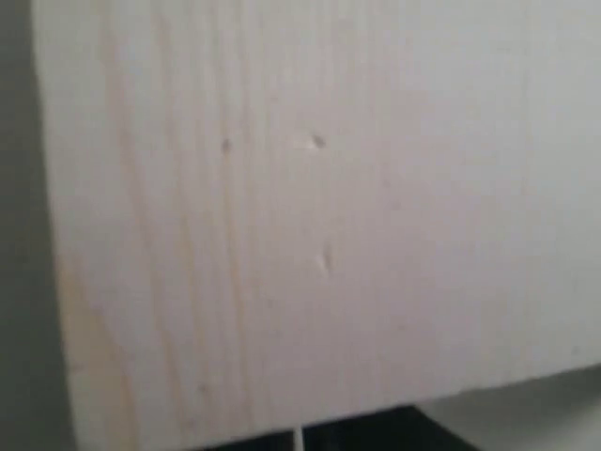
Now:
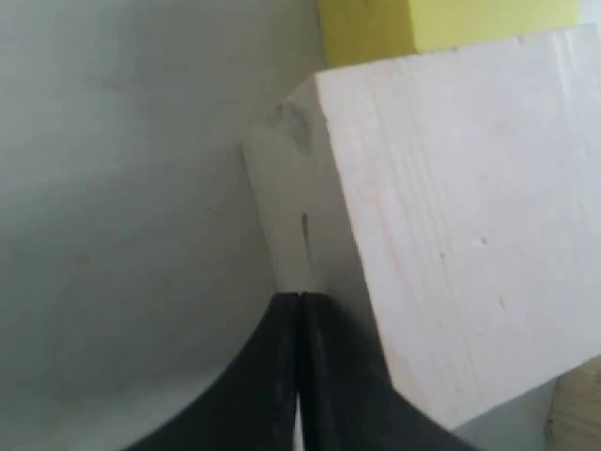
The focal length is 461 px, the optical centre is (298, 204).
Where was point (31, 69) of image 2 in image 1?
out of view
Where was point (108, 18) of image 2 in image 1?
out of view
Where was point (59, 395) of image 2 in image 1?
out of view
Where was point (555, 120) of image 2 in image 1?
out of view
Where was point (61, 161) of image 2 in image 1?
out of view
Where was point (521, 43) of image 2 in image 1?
out of view
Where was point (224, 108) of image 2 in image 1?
out of view
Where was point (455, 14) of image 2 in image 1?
out of view
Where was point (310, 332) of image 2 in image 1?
on the gripper
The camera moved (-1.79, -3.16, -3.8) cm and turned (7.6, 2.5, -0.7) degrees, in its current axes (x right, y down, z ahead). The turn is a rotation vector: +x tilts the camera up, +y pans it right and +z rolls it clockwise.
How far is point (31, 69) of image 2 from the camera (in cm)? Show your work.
Same point in image 1: out of view, so can't triangulate
Estimated depth ≈ 14.7 cm
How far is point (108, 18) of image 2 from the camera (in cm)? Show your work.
Same point in image 1: out of view, so can't triangulate
Estimated depth ≈ 15.6 cm
